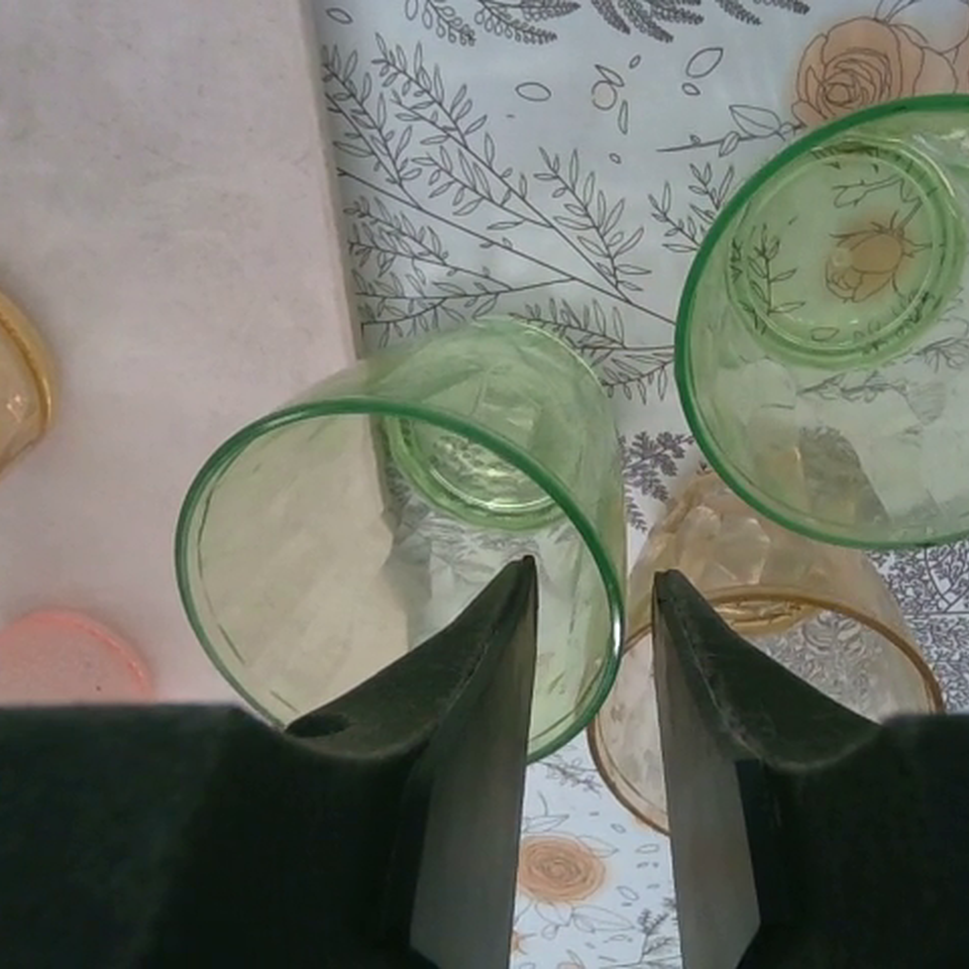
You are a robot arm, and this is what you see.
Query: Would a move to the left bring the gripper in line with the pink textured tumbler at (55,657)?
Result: Yes.
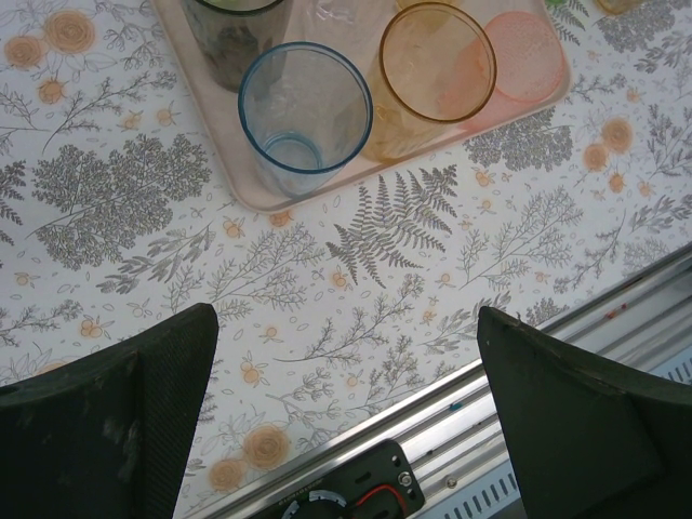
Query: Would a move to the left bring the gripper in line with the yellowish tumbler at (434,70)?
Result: No.
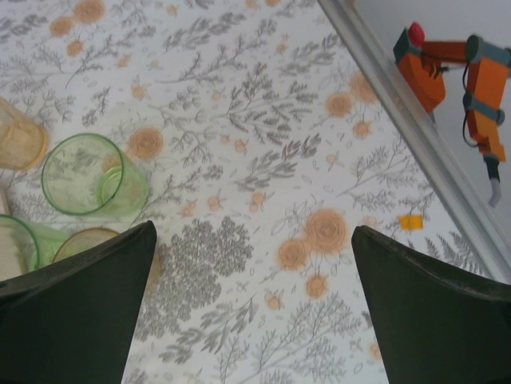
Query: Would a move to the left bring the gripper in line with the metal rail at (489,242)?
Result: No.
